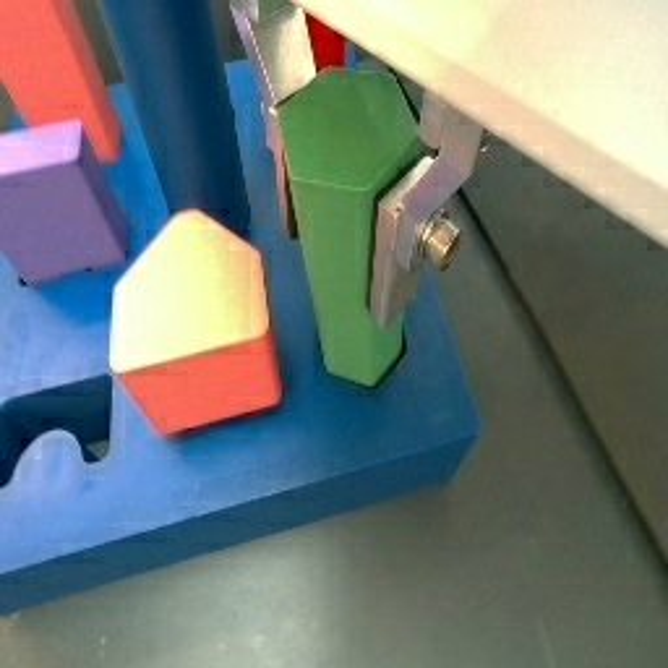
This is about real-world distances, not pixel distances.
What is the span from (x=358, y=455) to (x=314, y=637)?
72 mm

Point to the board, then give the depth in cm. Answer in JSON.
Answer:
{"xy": [288, 497], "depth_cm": 17.2}

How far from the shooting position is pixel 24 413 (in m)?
0.189

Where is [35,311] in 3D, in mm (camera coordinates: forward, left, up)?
(201, 145, 8)

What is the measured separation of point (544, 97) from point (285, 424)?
0.137 metres

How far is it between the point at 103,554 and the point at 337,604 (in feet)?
0.344

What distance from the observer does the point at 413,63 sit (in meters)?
0.075

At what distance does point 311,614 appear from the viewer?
19.1 centimetres

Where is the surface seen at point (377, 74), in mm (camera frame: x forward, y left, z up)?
(126, -16, 61)

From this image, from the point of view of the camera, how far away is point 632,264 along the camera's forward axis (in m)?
0.212

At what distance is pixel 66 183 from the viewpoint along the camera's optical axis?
0.177 meters

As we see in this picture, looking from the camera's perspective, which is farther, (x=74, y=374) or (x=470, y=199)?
(x=470, y=199)

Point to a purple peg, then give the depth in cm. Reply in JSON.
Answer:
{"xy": [53, 199], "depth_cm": 18.0}

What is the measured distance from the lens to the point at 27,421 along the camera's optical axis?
0.630 feet

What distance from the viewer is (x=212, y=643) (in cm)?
18.7

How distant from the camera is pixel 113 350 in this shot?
132 millimetres

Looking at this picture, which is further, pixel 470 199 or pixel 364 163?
pixel 470 199

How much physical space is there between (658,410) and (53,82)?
12.96 inches

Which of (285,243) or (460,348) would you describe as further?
(460,348)
